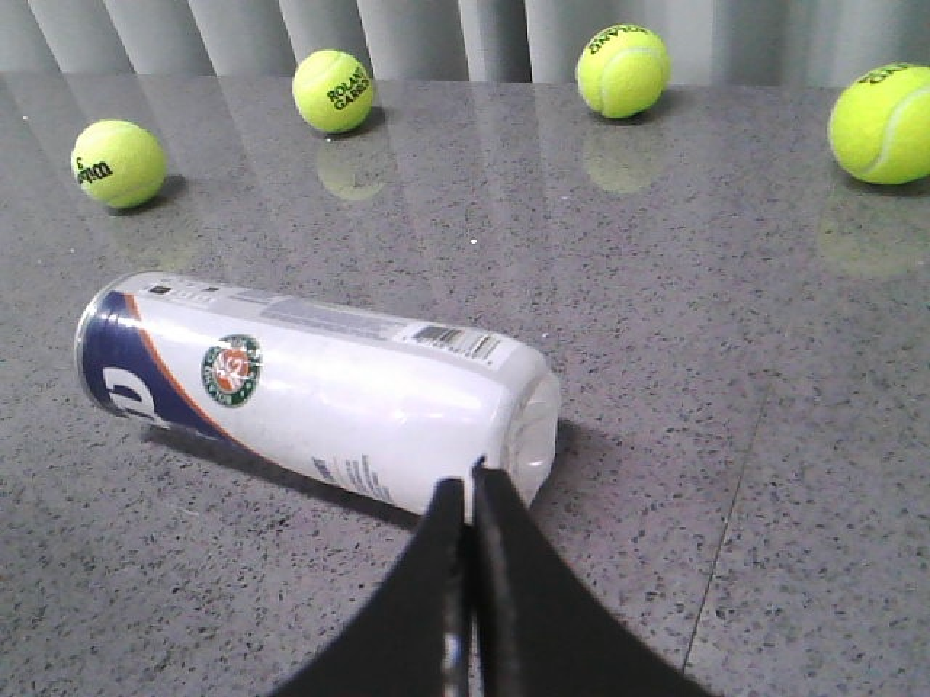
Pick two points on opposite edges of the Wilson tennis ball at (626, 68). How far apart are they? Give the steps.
Physical size ≈ 6.5 cm
Endpoints: (579, 85), (667, 55)
Apparent size = √((667 − 579)² + (85 − 55)²) = 93 px
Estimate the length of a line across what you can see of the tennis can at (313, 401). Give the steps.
Physical size ≈ 6.8 cm
Endpoints: (301, 473), (331, 304)
Apparent size = √((331 − 301)² + (473 − 304)²) = 172 px
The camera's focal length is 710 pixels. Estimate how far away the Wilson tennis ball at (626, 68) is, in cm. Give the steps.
Distance from the camera = focal length × physical size / apparent size = 710 × 6.5 / 93 = 49.6 cm
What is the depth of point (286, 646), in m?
0.257
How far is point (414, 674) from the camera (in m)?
0.064
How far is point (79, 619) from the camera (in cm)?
28.1
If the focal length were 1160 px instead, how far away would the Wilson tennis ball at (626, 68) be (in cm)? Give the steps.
Distance from the camera = focal length × physical size / apparent size = 1160 × 6.5 / 93 = 81.1 cm
